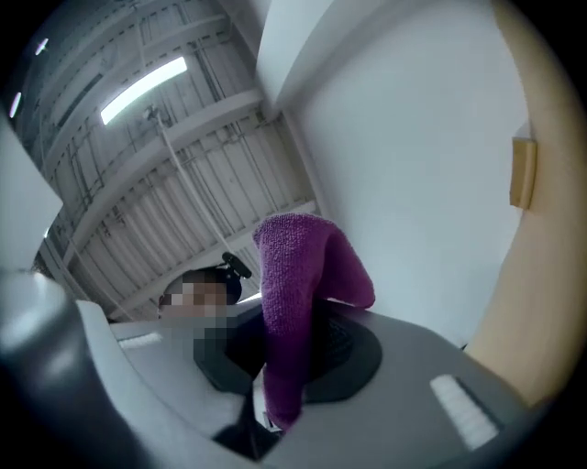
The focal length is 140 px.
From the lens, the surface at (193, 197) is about 5.1ft away.
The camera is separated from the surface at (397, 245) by 3.4ft.
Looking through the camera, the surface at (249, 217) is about 6.2ft away.
